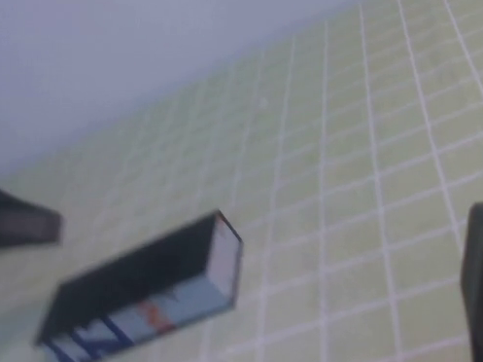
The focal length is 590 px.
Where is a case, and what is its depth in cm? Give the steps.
Pixel: (143, 293)
Edges: (41, 346), (242, 250)
Size in the image = sqrt((242 - 41)^2 + (346 - 250)^2) = 223 px
Physical size: about 17.2 cm
Distance from the camera = focal length * physical size / size in the image = 590 * 17.2 / 223 = 45.5 cm
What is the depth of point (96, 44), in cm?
80.3
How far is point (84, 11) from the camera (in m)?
0.774
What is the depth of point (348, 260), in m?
0.405
